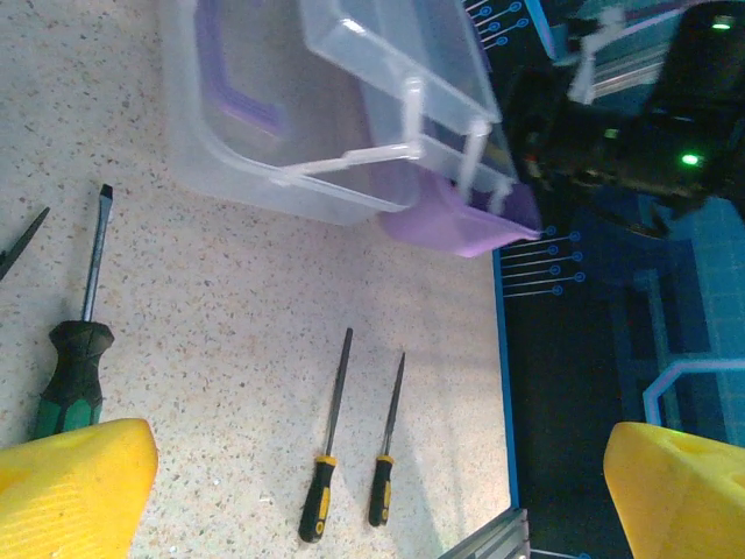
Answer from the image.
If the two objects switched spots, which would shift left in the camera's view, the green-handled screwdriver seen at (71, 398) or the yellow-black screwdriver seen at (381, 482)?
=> the yellow-black screwdriver
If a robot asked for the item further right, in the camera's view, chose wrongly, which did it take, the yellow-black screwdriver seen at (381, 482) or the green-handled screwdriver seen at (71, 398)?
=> the green-handled screwdriver
